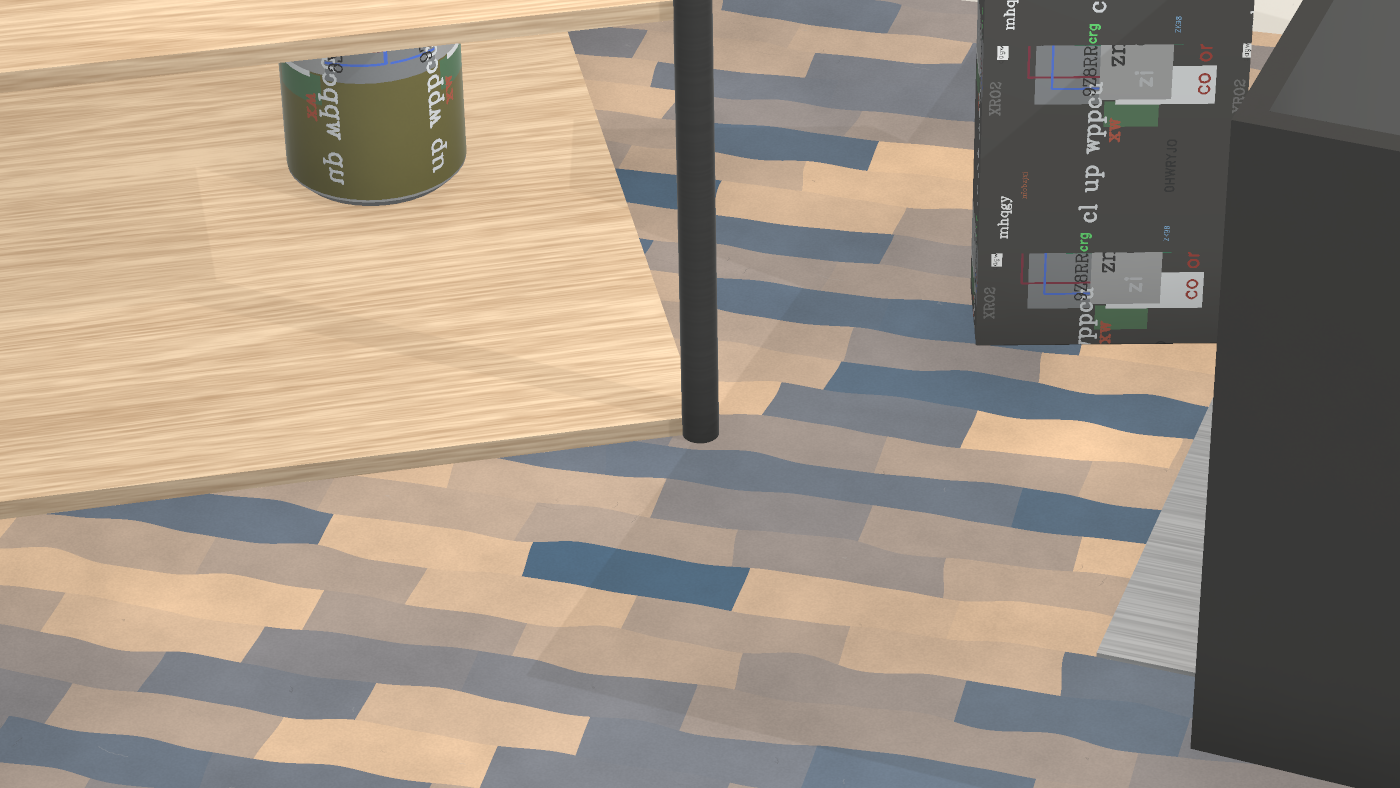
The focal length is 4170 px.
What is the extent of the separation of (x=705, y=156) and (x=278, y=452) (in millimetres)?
178

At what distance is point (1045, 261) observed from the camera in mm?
1424

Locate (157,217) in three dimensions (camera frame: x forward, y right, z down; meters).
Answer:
(1.510, -0.196, -0.064)

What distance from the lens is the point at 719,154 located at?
1.55m

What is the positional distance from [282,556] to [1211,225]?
33.4 centimetres

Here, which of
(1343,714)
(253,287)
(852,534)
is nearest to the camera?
(1343,714)

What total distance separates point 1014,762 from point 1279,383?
15.5 cm

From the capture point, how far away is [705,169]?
133.9 cm

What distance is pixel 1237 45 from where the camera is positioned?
1.38m

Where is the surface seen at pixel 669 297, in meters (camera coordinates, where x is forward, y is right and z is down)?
(1.473, -0.011, -0.034)

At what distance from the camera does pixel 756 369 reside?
1.44 meters

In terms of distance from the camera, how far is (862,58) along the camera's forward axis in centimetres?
161.2

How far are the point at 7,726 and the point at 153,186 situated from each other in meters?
0.31

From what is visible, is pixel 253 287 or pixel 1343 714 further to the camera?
pixel 253 287

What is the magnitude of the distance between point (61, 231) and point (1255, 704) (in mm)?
497

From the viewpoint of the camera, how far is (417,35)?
1.30m

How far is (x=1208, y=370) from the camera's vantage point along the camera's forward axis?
1.43 m

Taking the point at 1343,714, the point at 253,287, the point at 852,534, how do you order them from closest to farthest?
the point at 1343,714 → the point at 852,534 → the point at 253,287

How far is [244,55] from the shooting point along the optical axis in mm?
1291

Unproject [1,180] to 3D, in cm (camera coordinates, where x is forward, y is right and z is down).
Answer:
(153.3, -25.7, -7.8)

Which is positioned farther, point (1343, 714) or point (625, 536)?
point (625, 536)

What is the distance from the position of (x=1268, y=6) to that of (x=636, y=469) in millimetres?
608
